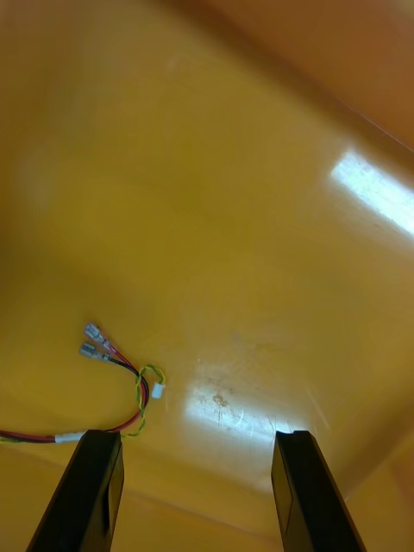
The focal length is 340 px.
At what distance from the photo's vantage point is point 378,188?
162 millimetres

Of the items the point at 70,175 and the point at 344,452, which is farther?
the point at 344,452

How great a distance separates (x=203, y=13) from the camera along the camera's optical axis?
0.439 feet

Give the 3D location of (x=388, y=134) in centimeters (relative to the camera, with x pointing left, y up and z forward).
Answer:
(-8.6, 6.4, 15.2)

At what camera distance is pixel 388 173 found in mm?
160

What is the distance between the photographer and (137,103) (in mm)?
146

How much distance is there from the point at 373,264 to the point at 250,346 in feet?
0.259

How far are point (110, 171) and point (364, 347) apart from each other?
6.60 inches

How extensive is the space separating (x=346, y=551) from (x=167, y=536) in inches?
8.36

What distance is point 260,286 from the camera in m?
0.180

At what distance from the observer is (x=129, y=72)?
141 millimetres

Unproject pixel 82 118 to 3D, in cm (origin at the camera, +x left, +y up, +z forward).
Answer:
(5.1, 6.9, 14.7)

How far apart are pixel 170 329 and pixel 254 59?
135mm

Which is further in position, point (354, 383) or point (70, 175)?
point (354, 383)

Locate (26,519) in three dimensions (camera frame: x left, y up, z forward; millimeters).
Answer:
(103, -145, 200)

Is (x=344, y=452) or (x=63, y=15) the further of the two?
(x=344, y=452)

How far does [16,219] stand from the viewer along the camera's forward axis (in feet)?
0.535

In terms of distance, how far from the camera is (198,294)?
0.591 ft

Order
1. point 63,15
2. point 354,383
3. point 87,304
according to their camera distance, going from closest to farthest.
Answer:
point 63,15 < point 87,304 < point 354,383

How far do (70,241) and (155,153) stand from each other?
6.0 cm

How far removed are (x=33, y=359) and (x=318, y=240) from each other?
169 millimetres

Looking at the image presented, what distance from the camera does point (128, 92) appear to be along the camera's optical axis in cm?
14.4

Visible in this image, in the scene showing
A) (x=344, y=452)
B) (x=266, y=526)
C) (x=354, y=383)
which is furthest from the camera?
(x=266, y=526)
